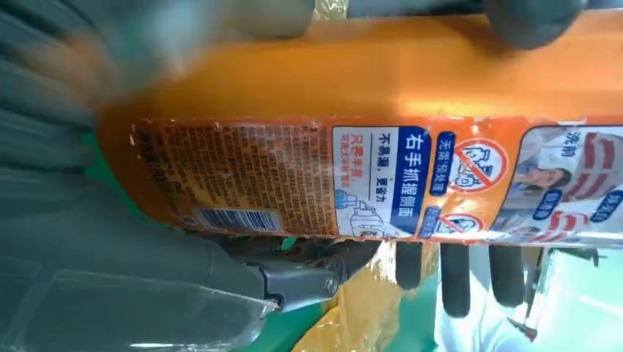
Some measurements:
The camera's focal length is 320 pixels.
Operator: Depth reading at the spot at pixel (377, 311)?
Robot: It's 50.2 cm away.
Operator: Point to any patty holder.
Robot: I can't see the patty holder here.
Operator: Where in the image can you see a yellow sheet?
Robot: (361, 315)
